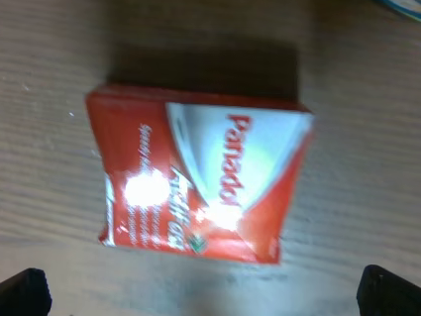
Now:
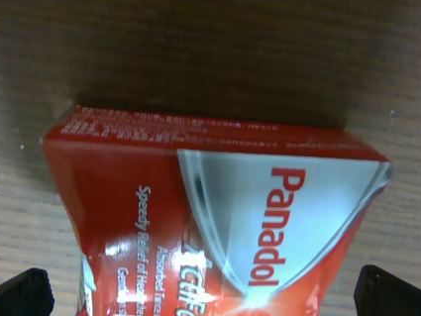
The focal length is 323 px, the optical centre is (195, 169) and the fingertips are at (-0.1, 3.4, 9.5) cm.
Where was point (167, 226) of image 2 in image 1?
[160, 154]
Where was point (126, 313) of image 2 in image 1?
[134, 222]
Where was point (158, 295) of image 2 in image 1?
[156, 208]
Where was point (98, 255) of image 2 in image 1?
[116, 172]
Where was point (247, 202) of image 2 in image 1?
[212, 138]
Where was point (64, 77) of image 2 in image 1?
[101, 65]
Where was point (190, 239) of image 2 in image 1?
[176, 164]
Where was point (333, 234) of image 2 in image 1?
[276, 166]
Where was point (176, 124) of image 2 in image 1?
[172, 93]
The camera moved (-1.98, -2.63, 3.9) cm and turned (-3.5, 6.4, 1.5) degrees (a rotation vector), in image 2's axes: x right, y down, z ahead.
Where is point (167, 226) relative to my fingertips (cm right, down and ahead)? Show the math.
Same point in image 1: (160, 154)
Lens distortion: small
With the camera's turn undone = (160, 154) rotated by (3.5, -6.4, -1.5) degrees = (122, 135)
Shift in y = 135 - 226 = -91 px
Pixels from centre = 135 - 169 = -34 px
Depth = (focal length * move down - pixels from centre * move ahead) / shift = (323 * (-2.63) - (-34) * 3.9) / (-91) = (-849.49 - (-132.6)) / (-91) = -716.89 / (-91) = 7.9 cm
Right of the camera = (x - centre x) * depth / focal length = (167 - 195) * 7.9 / 323 = -0.7 cm
Down from the camera = (y - centre y) * depth / focal length = (226 - 169) * 7.9 / 323 = 1.4 cm
Offset = (right, down, depth) - fingertips = (-0.7, 1.4, 7.9) - (-0.1, 3.4, 9.5) = (-0.6, -2.0, -1.6) cm
Between the fingers? no
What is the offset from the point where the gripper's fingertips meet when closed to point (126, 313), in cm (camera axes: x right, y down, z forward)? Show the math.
Same point in image 1: (134, 222)
Lens distortion: small
With the camera's turn undone = (134, 222) rotated by (3.5, -6.4, -1.5) degrees = (98, 205)
Shift in y = 205 - 313 = -108 px
Pixels from centre = 205 - 169 = 36 px
Depth = (focal length * move down - pixels from centre * move ahead) / shift = (323 * (-2.63) - 36 * 3.9) / (-108) = (-849.49 - 140.4) / (-108) = -989.89 / (-108) = 9.2 cm
Right of the camera = (x - centre x) * depth / focal length = (126 - 195) * 9.2 / 323 = -2.0 cm
Down from the camera = (y - centre y) * depth / focal length = (313 - 169) * 9.2 / 323 = 4.1 cm
Offset = (right, down, depth) - fingertips = (-2.0, 4.1, 9.2) - (-0.1, 3.4, 9.5) = (-1.9, 0.7, -0.3) cm
Between the fingers? yes
